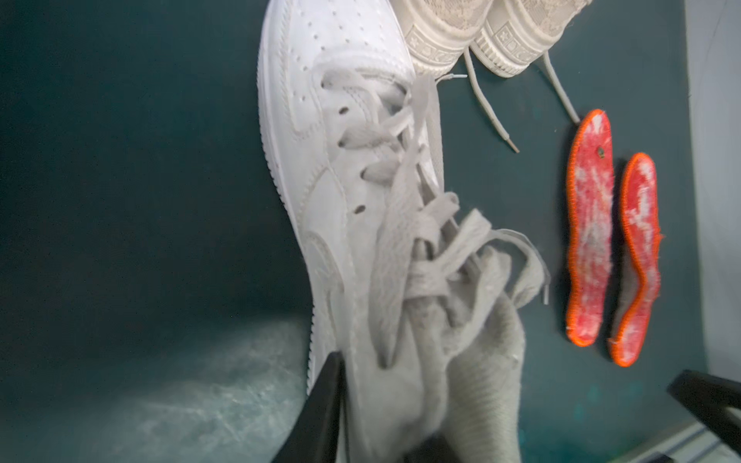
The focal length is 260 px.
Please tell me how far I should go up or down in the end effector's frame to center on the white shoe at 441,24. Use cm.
12 cm up

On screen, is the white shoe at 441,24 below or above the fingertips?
Above

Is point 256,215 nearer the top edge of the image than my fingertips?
Yes

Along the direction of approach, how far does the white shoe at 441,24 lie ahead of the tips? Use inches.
Roughly 5 in

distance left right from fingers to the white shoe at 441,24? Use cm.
4 cm to the right

